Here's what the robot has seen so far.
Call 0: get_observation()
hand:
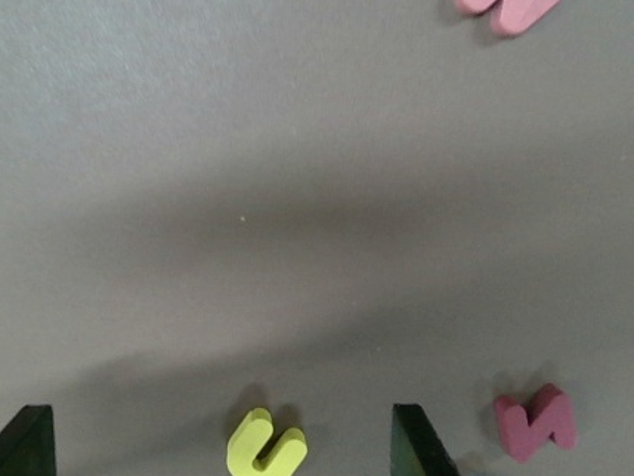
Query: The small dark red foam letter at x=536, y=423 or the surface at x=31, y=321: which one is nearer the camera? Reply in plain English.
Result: Depth-wise, of the small dark red foam letter at x=536, y=423 and the surface at x=31, y=321, the nearer is the surface at x=31, y=321.
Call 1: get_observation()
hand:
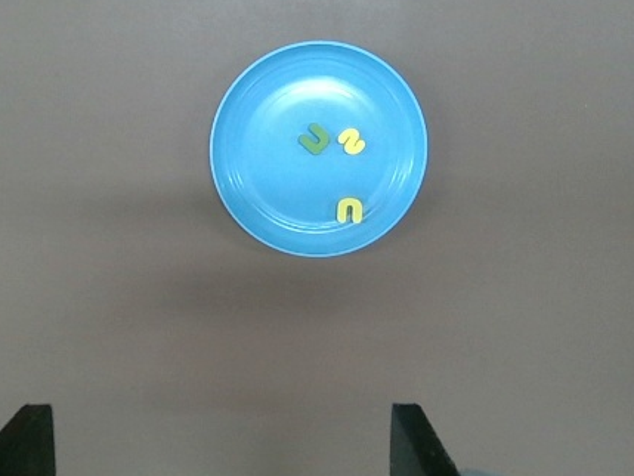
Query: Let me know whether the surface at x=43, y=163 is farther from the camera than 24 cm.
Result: Yes.
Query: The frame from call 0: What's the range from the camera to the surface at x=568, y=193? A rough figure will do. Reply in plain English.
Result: As far as I can tell, the surface at x=568, y=193 is 21 cm from the camera.
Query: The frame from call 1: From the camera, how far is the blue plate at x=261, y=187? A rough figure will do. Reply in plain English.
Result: The distance from the camera to the blue plate at x=261, y=187 comes out to 54 cm.
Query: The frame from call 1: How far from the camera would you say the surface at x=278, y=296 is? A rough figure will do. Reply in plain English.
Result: The distance from the camera to the surface at x=278, y=296 comes out to 58 cm.
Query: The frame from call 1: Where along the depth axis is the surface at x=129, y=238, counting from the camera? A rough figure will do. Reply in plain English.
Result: Looking through the camera, the surface at x=129, y=238 is about 55 cm away.
